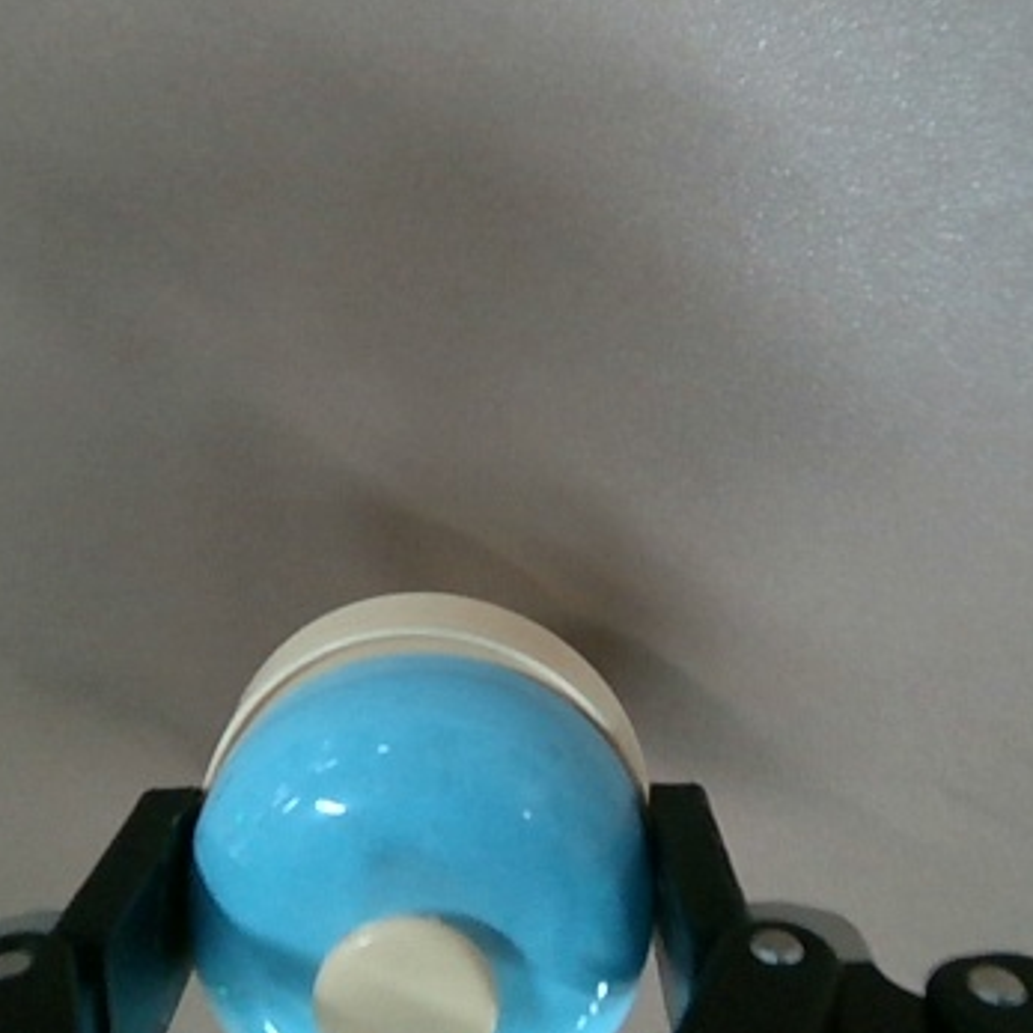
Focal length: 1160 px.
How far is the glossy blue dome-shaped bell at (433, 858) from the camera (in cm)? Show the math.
Actual size ≈ 5.4 cm
Opposite edges: (194, 858), (650, 858)
Apparent size = 650 - 194 = 456 px
Distance = focal length · actual size / apparent size = 1160 · 5.4 / 456 = 13.7 cm
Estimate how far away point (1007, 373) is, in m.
0.170
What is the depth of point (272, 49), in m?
0.169
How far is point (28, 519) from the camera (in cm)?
18.9
